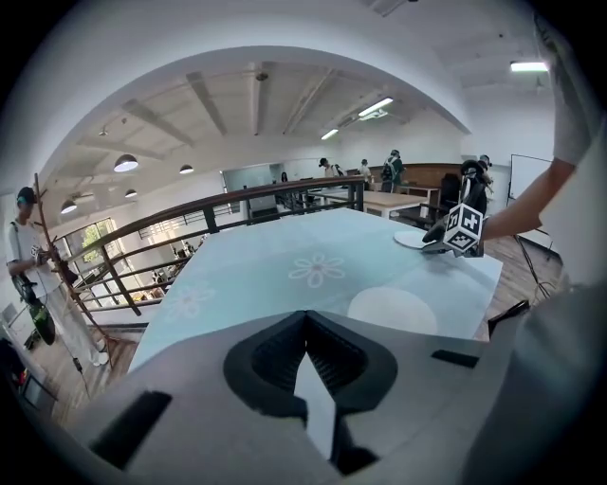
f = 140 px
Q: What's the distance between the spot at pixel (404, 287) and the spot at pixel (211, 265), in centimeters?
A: roughly 59.1 centimeters
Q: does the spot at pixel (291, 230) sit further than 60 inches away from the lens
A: no
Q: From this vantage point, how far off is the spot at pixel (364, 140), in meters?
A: Maybe 4.723 meters.
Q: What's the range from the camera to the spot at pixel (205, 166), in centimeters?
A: 463.6 centimeters from the camera.
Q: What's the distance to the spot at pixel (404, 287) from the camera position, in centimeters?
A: Approximately 27.4 centimeters.
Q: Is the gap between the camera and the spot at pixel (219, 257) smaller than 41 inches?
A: yes
